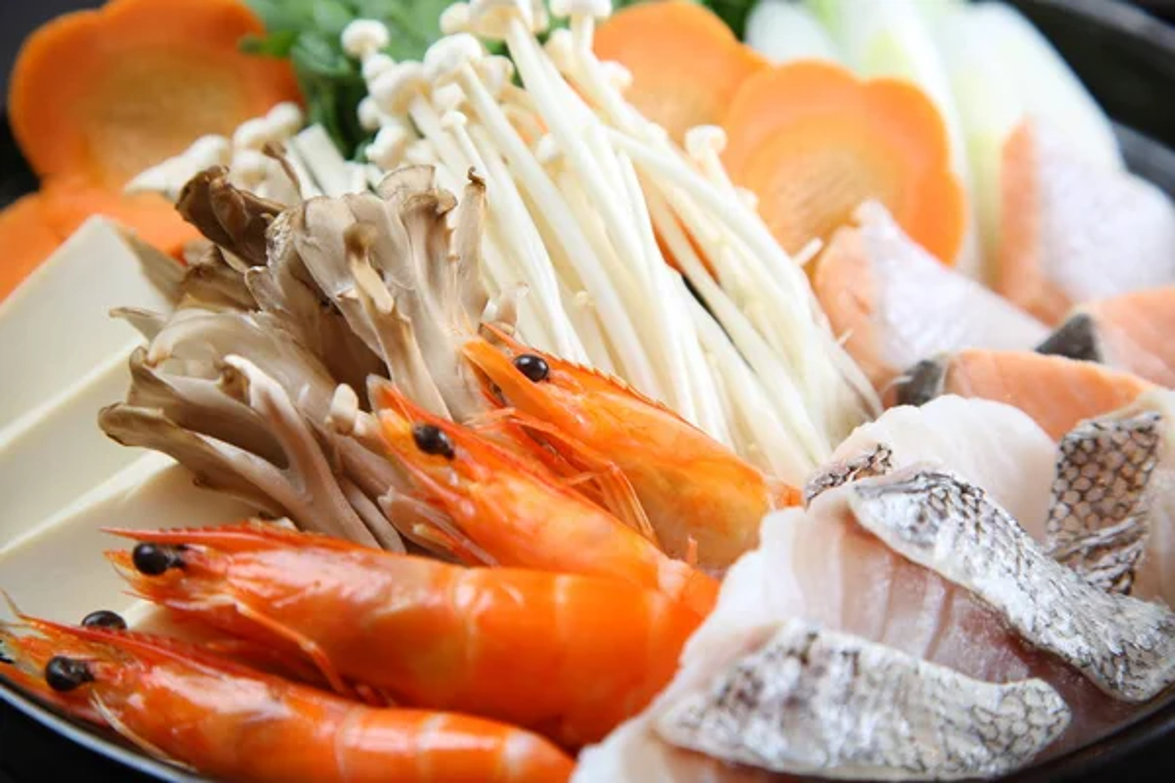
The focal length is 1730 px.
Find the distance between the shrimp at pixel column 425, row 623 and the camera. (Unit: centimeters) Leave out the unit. 23.9
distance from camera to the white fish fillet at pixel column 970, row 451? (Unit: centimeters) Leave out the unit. 28.4
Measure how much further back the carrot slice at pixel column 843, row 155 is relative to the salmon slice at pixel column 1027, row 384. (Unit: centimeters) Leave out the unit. 5.6
